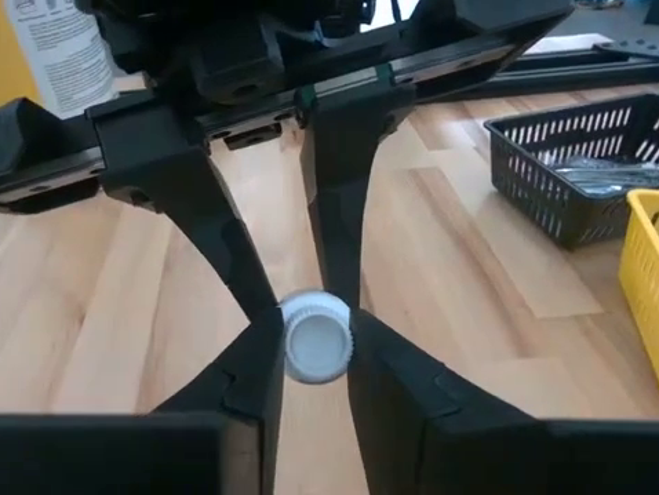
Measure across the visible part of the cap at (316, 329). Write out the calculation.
Physical span ~ 1.9 cm
Endpoints: (313, 292), (322, 382)
Span in the image = sqrt((322 - 313)**2 + (382 - 292)**2) = 90 px
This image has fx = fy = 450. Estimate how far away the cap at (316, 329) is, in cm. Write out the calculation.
Distance from the camera = focal length * physical span / span in the image = 450 * 1.9 / 90 = 9.5 cm
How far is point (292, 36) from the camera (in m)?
0.123
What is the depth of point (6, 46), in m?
0.311
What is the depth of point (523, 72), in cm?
49.8
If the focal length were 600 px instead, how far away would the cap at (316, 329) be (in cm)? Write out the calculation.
Distance from the camera = focal length * physical span / span in the image = 600 * 1.9 / 90 = 12.7 cm
